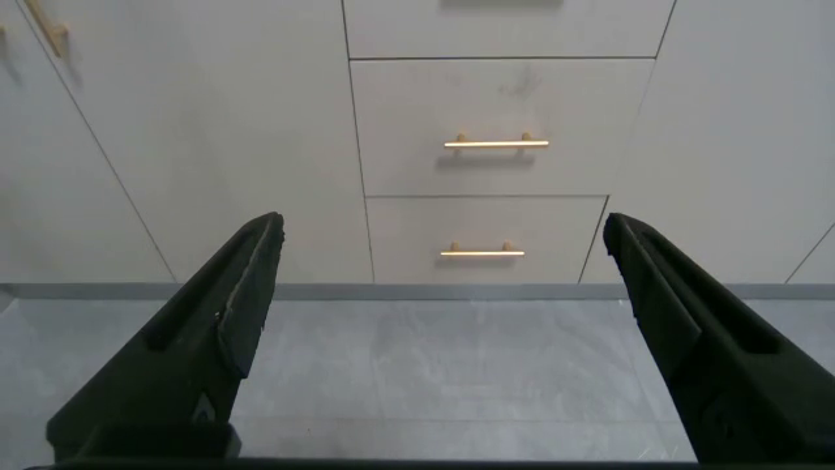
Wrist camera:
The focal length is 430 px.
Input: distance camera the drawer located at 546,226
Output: 77.7 cm
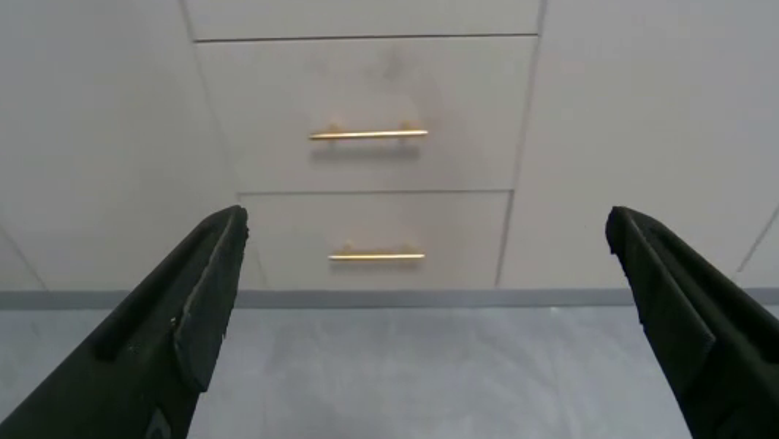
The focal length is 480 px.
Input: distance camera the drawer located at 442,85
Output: 60.4 cm
